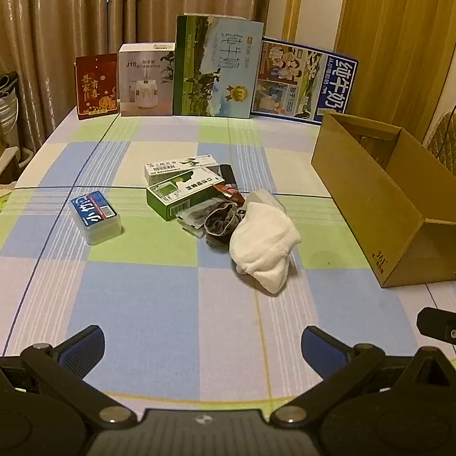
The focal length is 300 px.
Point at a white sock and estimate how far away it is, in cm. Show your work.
Position in the image: (266, 245)
Edges: (235, 228), (291, 252)
Size in pixels = sqrt((291 - 235)^2 + (252 - 228)^2) = 61 px
Physical size: about 7.6 cm
Distance = focal length * physical size / size in pixels = 300 * 7.6 / 61 = 37.4 cm
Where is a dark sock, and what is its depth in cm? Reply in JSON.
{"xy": [219, 219], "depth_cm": 40.6}
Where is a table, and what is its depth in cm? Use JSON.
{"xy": [147, 289], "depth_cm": 35.9}
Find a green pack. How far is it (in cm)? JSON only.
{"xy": [185, 193], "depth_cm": 44.8}
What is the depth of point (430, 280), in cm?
38.7
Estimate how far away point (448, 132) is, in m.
0.705
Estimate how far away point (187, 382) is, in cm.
28.5
